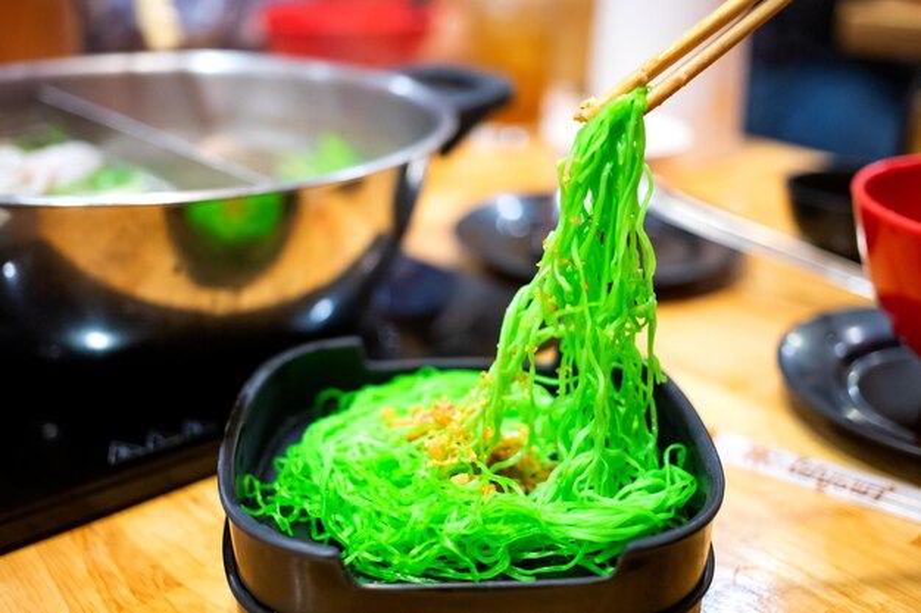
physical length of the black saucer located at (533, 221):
148 mm
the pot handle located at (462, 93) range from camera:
738 mm
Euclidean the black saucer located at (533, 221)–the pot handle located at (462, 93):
102 mm
